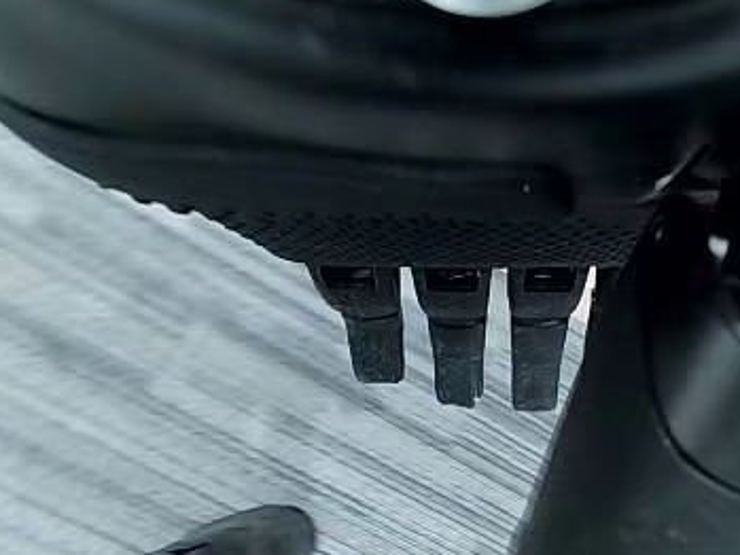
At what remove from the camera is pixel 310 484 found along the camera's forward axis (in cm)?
55.1

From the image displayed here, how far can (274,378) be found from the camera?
575 millimetres

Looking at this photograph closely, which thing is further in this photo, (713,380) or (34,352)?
(34,352)

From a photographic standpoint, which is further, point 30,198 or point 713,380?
point 30,198

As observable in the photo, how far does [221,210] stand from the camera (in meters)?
0.078

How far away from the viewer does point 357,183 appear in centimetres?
6.6

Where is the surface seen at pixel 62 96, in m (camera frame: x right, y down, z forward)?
(-0.024, -0.014, 0.062)

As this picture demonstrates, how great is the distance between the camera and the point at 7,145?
23.88 inches

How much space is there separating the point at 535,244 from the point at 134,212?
0.563 meters

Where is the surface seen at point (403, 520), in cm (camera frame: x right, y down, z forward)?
(2.7, 21.2, 55.0)

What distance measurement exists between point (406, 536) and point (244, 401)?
179 mm

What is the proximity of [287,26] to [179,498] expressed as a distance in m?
0.545

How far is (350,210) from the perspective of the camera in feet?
0.236

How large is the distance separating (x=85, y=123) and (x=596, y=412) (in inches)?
2.03

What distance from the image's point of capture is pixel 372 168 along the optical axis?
63 millimetres

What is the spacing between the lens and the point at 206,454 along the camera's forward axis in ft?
1.807

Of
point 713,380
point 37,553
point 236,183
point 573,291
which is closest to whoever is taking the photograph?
point 713,380

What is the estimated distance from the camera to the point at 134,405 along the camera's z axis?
1.829ft

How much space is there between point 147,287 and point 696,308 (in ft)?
1.887

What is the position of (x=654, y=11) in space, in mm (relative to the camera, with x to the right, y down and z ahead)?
(20, -18, 45)

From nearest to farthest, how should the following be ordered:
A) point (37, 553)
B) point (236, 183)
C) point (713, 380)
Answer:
point (713, 380) → point (236, 183) → point (37, 553)

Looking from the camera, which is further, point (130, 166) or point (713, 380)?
point (130, 166)

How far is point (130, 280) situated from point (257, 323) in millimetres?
102
